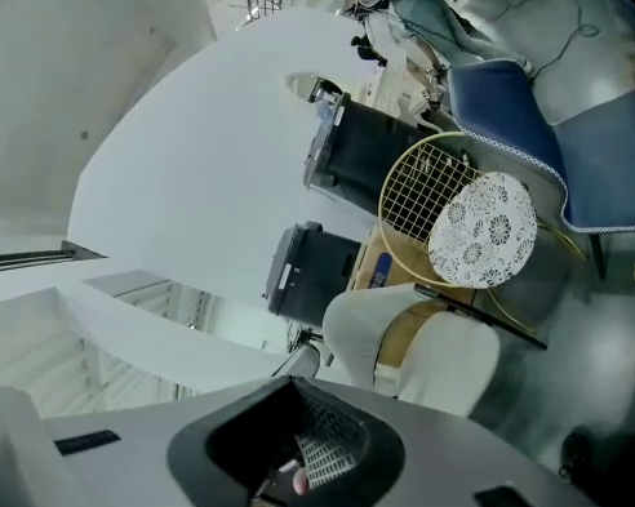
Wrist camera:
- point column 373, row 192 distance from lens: 1.17 meters
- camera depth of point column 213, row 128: 1.60 meters
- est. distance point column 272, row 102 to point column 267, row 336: 3.86 meters
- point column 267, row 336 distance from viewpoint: 3.73 meters
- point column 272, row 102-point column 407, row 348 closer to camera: point column 407, row 348
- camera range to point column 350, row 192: 1.26 meters
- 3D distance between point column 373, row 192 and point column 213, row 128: 1.62 meters
